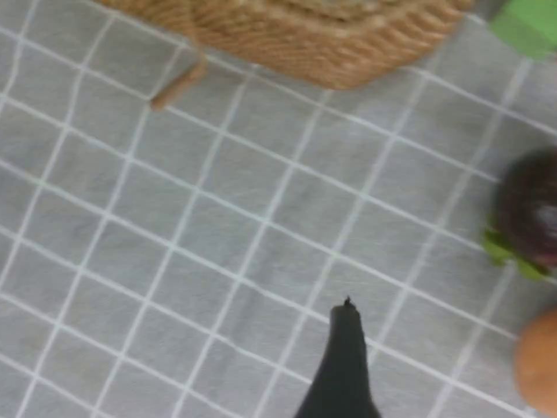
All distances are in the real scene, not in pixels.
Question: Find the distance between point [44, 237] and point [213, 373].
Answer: 144 millimeters

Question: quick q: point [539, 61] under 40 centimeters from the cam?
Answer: Yes

